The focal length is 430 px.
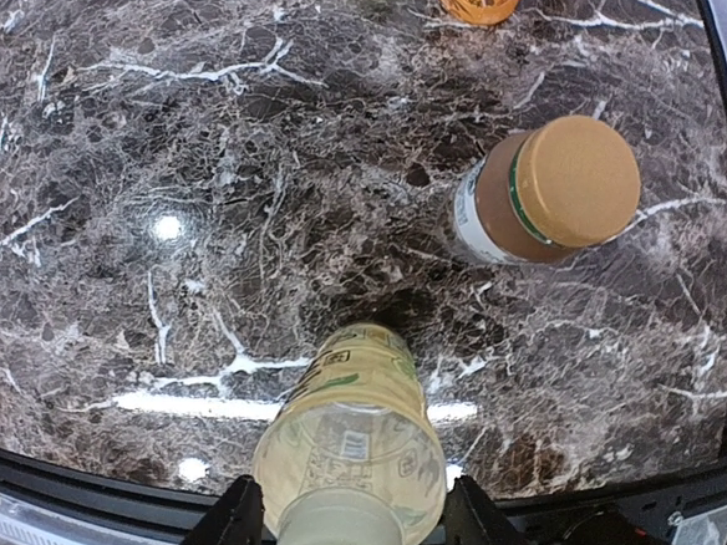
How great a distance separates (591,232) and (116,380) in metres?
0.336

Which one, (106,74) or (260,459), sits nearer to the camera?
(260,459)

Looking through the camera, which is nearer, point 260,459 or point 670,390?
point 260,459

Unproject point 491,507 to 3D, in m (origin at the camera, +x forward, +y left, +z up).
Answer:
(0.075, -0.026, -0.048)

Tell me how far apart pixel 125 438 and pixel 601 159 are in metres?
0.368

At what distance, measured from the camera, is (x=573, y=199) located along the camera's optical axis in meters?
0.113

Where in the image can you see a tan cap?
(553, 188)

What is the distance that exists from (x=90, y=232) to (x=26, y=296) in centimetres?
9.7

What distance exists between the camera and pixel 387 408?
0.121 m

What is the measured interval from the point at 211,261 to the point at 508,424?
0.244 meters

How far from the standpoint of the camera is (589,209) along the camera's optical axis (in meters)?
0.113

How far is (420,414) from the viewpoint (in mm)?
130

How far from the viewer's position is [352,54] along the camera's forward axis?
0.930 ft

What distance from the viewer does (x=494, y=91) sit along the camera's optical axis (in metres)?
0.280

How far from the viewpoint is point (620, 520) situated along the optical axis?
0.841 ft

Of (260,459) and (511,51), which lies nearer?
(260,459)

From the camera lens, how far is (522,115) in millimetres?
280

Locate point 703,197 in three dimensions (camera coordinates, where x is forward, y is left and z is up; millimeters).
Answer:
(274, -284, 64)
